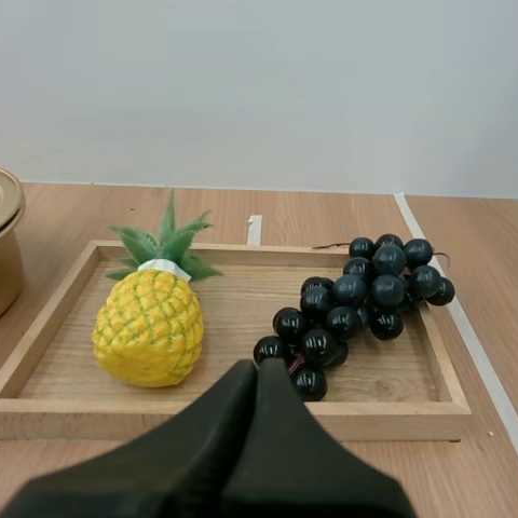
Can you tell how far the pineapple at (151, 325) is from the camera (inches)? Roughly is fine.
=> 8
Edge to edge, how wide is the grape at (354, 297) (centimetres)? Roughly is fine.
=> 2
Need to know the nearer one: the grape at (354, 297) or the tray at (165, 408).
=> tray
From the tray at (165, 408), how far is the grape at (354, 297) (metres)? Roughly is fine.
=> 0.12
